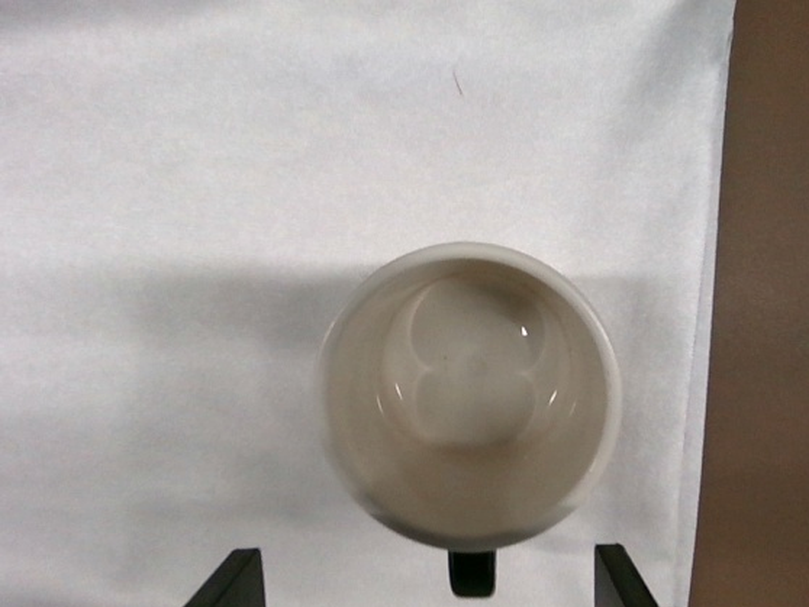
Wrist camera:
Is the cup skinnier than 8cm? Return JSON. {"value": false}
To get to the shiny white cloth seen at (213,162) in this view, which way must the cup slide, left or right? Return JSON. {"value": "left"}
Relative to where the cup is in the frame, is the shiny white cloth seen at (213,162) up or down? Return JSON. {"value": "up"}
